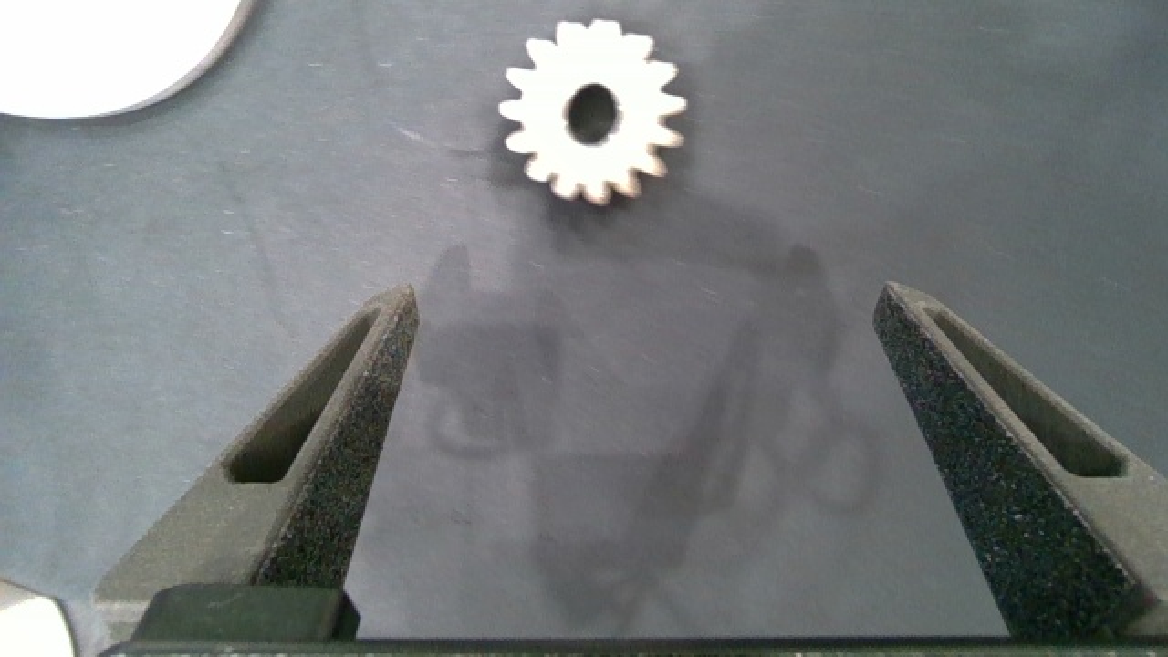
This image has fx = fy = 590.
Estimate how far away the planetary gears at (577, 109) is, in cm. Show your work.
Actual span: about 4.0 cm
Edges: (503, 102), (662, 118)
Span in pixels = sqrt((662 - 503)^2 + (118 - 102)^2) = 160 px
Depth = focal length * actual span / span in pixels = 590 * 4.0 / 160 = 14.8 cm
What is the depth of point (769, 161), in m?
0.171
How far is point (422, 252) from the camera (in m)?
0.182
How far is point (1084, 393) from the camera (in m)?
0.197
